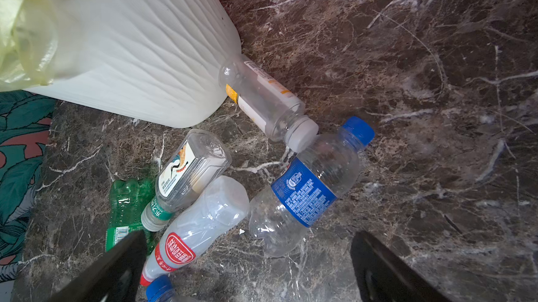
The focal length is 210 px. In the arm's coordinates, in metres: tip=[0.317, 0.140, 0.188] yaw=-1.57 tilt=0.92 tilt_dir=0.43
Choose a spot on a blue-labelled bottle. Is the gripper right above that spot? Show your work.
Blue-labelled bottle: at (287, 206)
Where the gripper would land: (307, 221)
Offset right in the image: about -0.015 m
Offset up in the image: about 0.013 m
Image right, in the arm's axes = (cos(yaw), sin(yaw)) = (cos(-1.57), sin(-1.57)) = (0.001, -1.000)
Image up, in the arm's axes = (-sin(yaw), cos(yaw)) = (1.000, 0.001)
Move = offset right * image right + offset up * image up = -0.015 * (0.001, -1.000) + 0.013 * (1.000, 0.001) = (0.013, 0.015) m
Goal = tip + move = (0.317, 0.140) + (0.013, 0.015) = (0.330, 0.155) m
Length of the move = sqrt(0.013^2 + 0.015^2) = 0.01985 m
Lined up (within 0.02 m)? 0.01985 < 0.02, so yes
